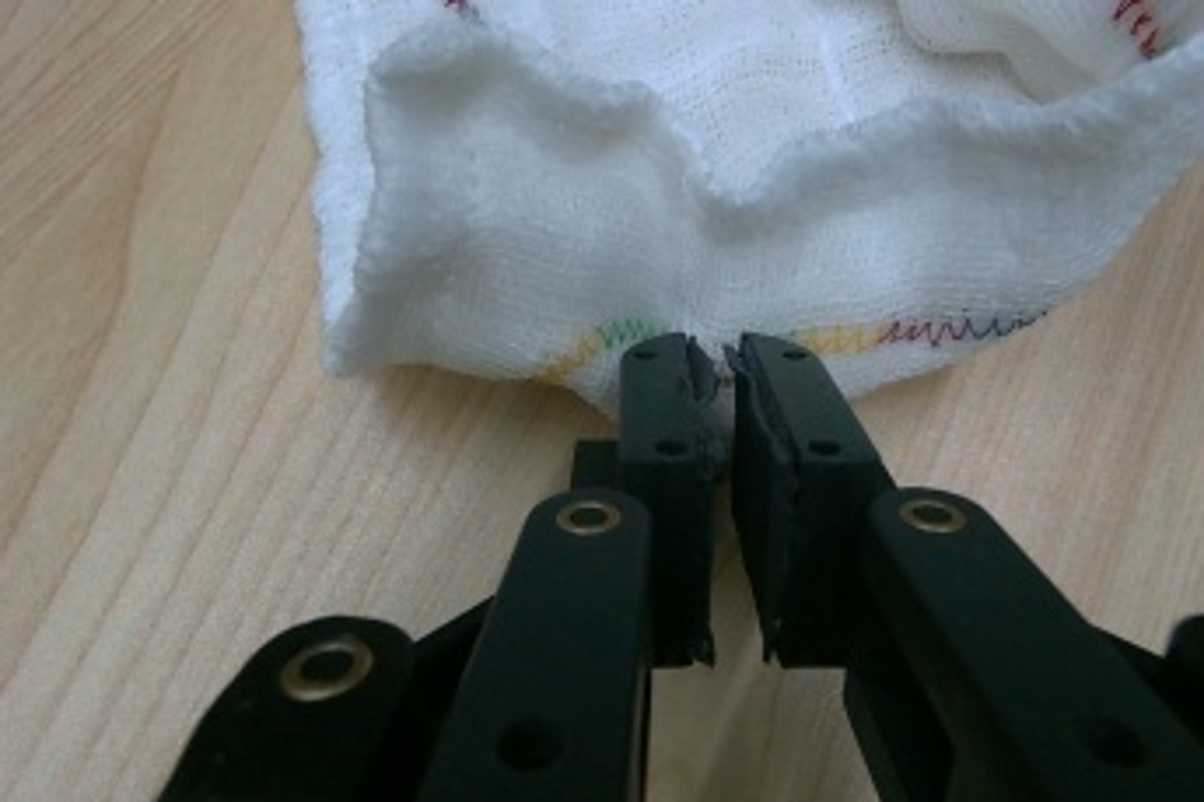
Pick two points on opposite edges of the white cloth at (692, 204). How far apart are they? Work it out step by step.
Real size: about 12.3 cm
Endpoints: (316, 204), (1149, 204)
Size in pixels = 1149 - 316 = 833 px
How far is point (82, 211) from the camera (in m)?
0.129
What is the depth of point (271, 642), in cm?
6.3
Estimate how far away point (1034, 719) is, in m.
0.051
